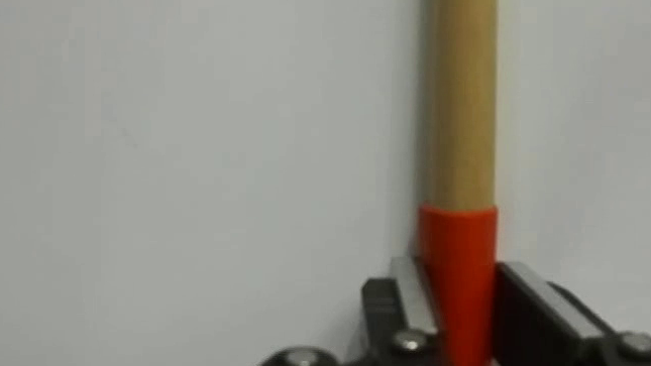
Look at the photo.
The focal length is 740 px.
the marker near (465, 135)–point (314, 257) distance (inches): 2.1
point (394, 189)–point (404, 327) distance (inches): 2.0
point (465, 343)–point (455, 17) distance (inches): 2.8
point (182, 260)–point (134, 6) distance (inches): 2.6
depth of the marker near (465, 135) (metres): 0.160
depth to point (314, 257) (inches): 7.4
